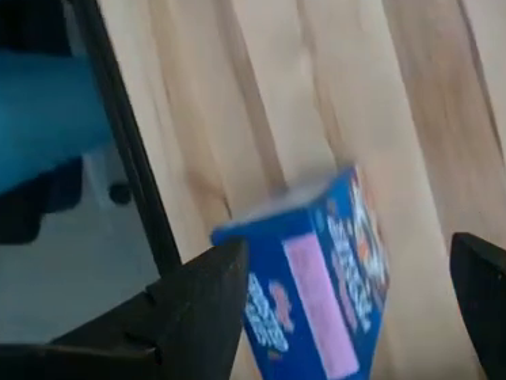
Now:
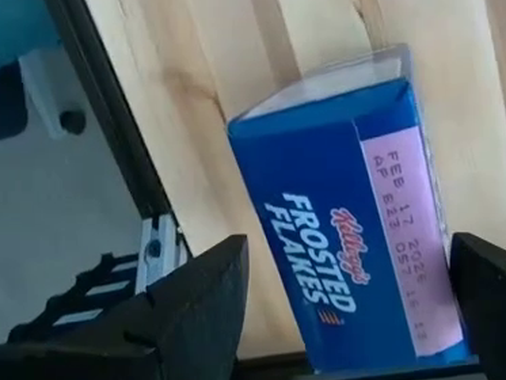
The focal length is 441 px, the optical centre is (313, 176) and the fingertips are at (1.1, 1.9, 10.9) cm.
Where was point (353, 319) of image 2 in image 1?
[287, 356]
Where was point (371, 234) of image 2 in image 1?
[293, 298]
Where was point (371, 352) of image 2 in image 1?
[299, 378]
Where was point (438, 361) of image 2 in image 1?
out of view
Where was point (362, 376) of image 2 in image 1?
out of view
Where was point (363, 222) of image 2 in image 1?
[288, 291]
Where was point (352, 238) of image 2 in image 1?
[282, 301]
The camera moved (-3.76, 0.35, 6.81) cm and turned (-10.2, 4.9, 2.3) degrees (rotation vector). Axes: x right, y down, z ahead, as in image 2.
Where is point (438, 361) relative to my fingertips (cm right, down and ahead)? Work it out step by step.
Same point in image 1: out of view, so can't triangulate
Depth ~ 10.7 cm
Right of the camera = (x - centre x) * depth / focal length = (438 - 313) * 10.7 / 441 = 3.0 cm
Down from the camera = (y - centre y) * depth / focal length = (361 - 176) * 10.7 / 441 = 4.5 cm
From the fingertips = (right, down, depth) - fingertips = (3.0, 4.5, 10.7) - (1.1, 1.9, 10.9) = (1.9, 2.6, -0.2) cm
Would the fingertips close on that exact spot? no
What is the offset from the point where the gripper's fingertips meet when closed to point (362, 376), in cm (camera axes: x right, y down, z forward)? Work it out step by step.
Same point in image 1: out of view, so can't triangulate
Depth ~ 25.4 cm
Right of the camera = (x - centre x) * depth / focal length = (362 - 313) * 25.4 / 441 = 2.8 cm
Down from the camera = (y - centre y) * depth / focal length = (376 - 176) * 25.4 / 441 = 11.5 cm
From the fingertips = (right, down, depth) - fingertips = (2.8, 11.5, 25.4) - (1.1, 1.9, 10.9) = (1.7, 9.6, 14.5) cm
Would the fingertips close on that exact spot? no
